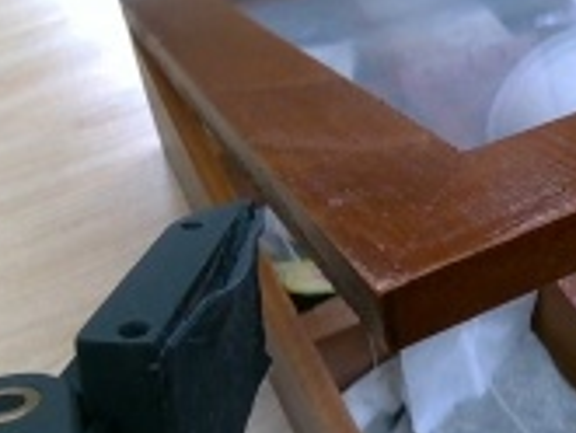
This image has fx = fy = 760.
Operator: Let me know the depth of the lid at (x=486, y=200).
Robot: 0.098 metres
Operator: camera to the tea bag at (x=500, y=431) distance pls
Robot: 0.158 metres
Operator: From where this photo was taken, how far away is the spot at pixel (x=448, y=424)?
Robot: 0.162 metres
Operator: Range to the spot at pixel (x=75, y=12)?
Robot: 0.348 metres
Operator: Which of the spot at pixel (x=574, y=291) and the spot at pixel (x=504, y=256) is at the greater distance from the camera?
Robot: The spot at pixel (x=574, y=291)
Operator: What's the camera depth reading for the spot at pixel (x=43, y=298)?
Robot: 0.243 metres
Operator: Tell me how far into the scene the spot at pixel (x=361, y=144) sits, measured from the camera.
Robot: 0.126 metres
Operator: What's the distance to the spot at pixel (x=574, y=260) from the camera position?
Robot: 0.104 metres
